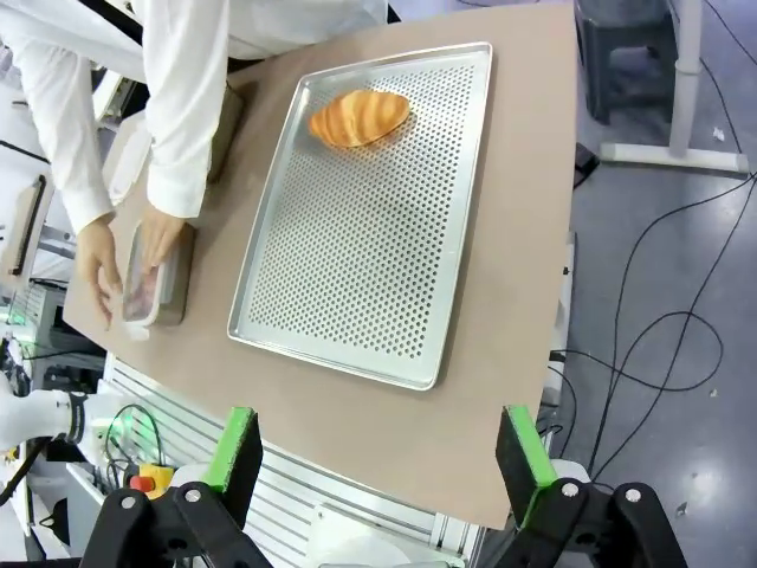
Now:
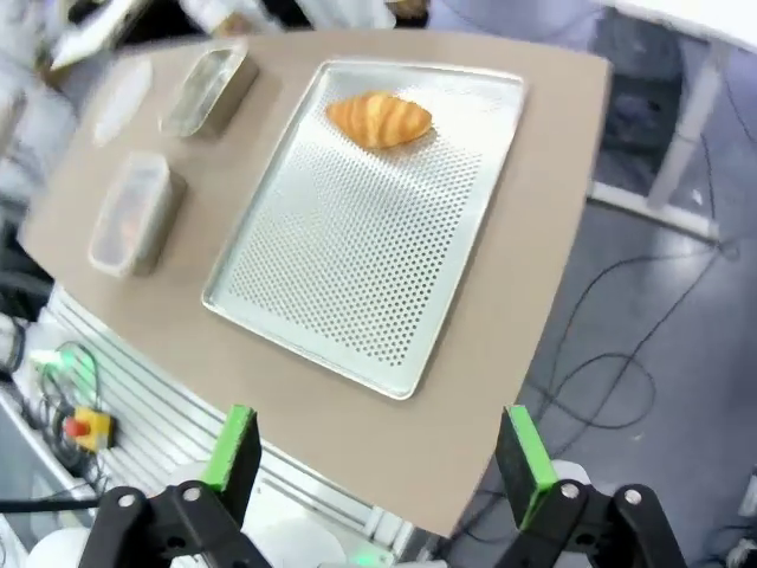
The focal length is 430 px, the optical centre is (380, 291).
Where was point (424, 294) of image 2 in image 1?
[430, 277]
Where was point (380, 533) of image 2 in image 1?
[447, 539]
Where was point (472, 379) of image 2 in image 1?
[496, 354]
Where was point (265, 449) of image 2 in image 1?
[318, 472]
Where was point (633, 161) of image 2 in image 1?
[647, 114]
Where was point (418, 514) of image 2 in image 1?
[468, 511]
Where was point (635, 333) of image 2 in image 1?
[689, 287]
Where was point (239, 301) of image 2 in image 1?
[261, 327]
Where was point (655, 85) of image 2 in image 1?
[645, 30]
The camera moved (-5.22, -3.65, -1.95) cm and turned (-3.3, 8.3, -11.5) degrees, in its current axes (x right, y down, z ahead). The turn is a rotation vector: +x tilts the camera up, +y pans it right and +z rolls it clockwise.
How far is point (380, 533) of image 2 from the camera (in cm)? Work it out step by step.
Same point in image 1: (447, 539)
Lens distortion: too large to triangulate
Depth by eye ≈ 53.1 cm
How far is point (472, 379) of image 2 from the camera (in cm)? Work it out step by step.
Same point in image 1: (496, 354)
Lens distortion: small
Corrected for the turn = (496, 354) rotated by (3.3, -8.3, 11.5) degrees = (419, 343)
Disparity in x = 419 - 472 = -53 px
Pixels from centre = 419 - 380 = 39 px
Depth = (focal length × move right - pixels from centre × move ahead) / disparity = (430 × (-5.22) - 39 × (-1.95)) / (-53) = (-2244.6 - (-76.05)) / (-53) = -2168.55 / (-53) = 40.9 cm
